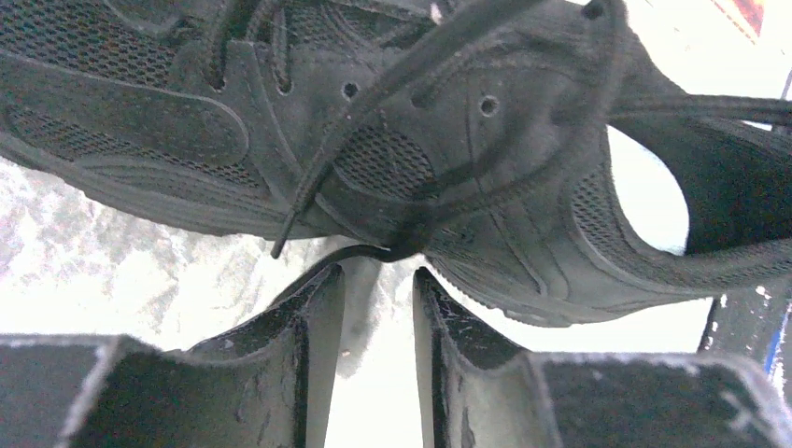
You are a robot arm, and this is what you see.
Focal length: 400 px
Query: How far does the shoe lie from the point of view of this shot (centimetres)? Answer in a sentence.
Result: From the viewpoint of this photo, the shoe is 9.0 centimetres away.
